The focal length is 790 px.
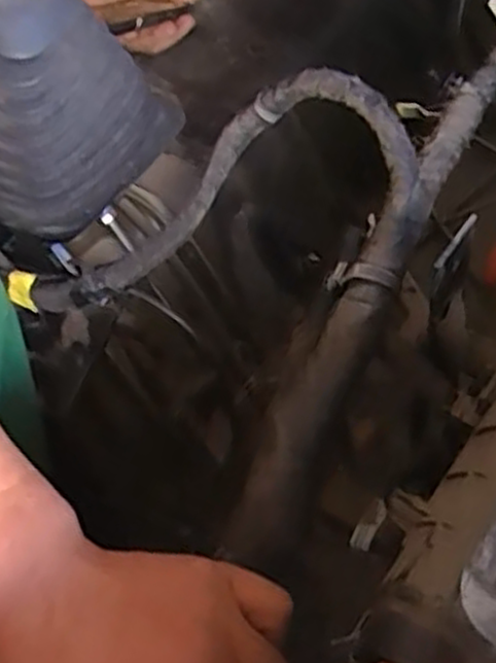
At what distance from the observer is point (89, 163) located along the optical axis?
53.1 cm

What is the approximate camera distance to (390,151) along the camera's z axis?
1.233ft

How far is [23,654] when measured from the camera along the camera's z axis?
30.6cm

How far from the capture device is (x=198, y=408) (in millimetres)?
649

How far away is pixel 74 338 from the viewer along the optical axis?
0.536m

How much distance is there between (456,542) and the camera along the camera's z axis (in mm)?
288

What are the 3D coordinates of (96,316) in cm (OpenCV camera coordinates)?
(-9.9, -1.1, 54.0)

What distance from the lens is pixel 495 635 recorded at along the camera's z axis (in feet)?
0.722

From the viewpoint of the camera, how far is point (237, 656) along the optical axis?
31.6cm

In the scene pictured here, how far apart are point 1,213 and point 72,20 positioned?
137 millimetres

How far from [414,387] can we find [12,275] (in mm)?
240

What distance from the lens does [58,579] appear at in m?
0.324

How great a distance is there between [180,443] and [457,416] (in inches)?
12.16

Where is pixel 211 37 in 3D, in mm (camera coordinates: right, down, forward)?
(-40, -338, 904)

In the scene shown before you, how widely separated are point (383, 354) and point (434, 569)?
0.136 metres

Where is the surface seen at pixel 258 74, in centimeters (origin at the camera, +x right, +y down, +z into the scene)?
(1.3, -27.7, 84.2)

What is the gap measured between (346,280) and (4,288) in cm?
20.9
